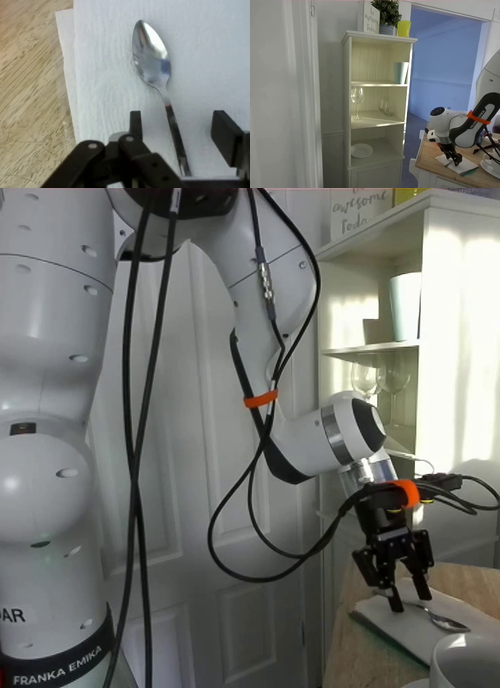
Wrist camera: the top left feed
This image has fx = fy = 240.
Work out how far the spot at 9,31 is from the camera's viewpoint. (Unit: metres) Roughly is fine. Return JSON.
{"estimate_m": 0.21}
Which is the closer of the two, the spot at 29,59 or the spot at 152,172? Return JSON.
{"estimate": "spot at 152,172"}
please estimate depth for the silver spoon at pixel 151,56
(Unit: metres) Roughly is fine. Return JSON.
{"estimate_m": 0.18}
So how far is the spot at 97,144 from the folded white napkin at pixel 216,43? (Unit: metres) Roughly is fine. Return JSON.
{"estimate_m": 0.12}
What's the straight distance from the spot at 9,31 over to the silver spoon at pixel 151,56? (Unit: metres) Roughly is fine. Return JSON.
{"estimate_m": 0.12}
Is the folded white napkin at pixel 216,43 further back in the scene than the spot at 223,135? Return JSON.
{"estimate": true}
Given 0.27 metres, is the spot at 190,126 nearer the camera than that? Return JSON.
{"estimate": true}
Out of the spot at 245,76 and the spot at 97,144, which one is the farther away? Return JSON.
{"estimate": "spot at 245,76"}
